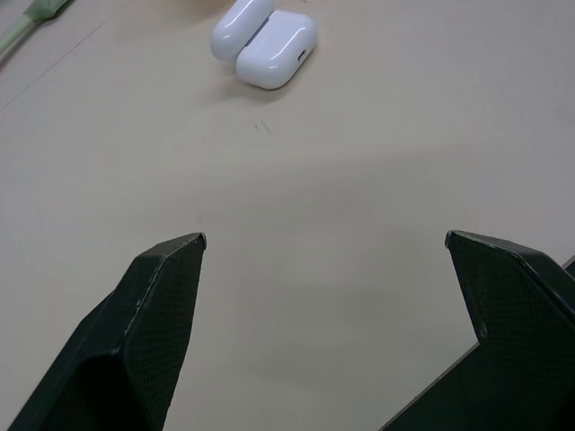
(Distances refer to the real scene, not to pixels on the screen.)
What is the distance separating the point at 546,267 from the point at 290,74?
160 mm

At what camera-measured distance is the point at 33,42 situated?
38.0 centimetres

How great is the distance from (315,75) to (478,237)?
0.144 meters

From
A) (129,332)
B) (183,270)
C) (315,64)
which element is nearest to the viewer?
(129,332)

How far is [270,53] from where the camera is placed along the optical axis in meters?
0.185

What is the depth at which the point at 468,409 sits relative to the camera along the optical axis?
4.85 inches

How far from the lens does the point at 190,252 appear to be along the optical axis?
90mm

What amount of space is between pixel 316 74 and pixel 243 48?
0.044 metres

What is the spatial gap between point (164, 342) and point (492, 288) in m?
0.072

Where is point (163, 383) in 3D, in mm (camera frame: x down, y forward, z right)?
(32, 67, -24)

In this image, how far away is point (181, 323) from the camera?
3.13 inches

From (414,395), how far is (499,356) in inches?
2.42

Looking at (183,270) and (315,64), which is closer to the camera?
(183,270)

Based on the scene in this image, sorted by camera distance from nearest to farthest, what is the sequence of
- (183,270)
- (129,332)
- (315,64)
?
(129,332), (183,270), (315,64)

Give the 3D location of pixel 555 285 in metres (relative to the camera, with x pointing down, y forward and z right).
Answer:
(0.013, 0.064, 0.049)

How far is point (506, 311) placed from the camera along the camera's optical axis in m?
0.074

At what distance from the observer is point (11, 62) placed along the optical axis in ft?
1.227

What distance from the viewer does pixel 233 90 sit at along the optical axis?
0.212 m

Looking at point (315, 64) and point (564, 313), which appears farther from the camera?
point (315, 64)

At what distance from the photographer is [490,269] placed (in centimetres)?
8.0

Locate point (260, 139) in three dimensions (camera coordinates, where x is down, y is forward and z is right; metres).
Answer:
(-0.043, 0.195, -0.015)

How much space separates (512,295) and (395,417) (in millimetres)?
79
